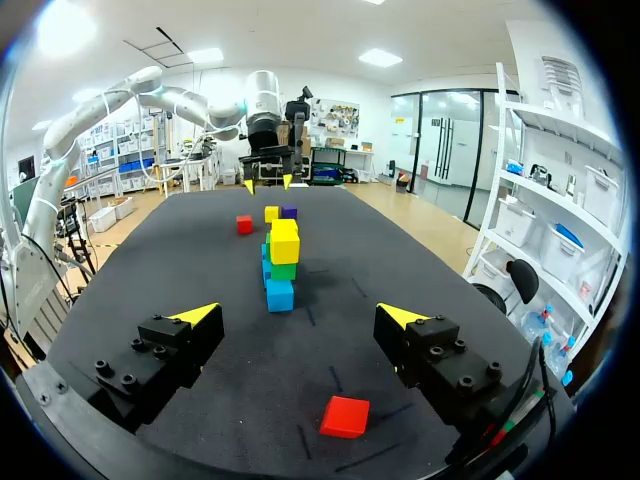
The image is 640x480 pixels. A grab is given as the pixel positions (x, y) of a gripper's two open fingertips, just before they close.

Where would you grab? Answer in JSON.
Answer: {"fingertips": [[262, 255], [305, 254]]}

